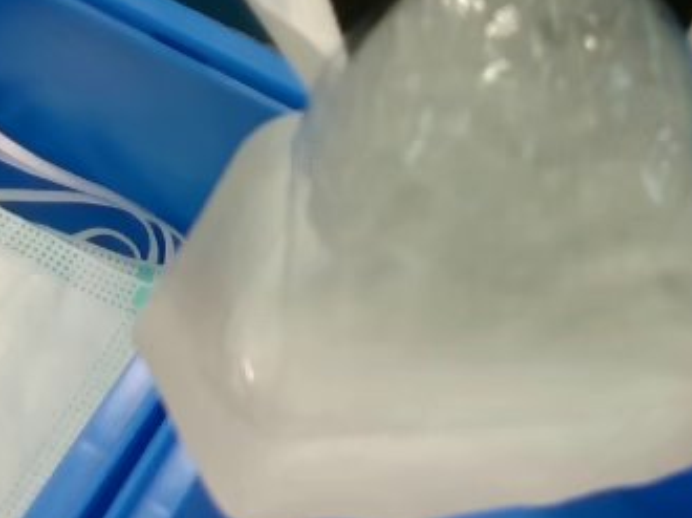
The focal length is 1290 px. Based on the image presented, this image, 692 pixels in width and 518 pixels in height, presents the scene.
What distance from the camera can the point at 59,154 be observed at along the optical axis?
0.388 meters

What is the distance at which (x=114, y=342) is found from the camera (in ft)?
1.269

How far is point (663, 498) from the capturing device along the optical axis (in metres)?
0.364

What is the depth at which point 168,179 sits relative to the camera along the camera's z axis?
1.203 ft

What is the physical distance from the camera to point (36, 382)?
37.9 cm

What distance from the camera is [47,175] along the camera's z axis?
394 mm

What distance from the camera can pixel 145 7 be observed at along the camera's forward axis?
30.0 cm

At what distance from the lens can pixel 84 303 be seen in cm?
39.0

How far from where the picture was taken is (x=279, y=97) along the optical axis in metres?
0.297
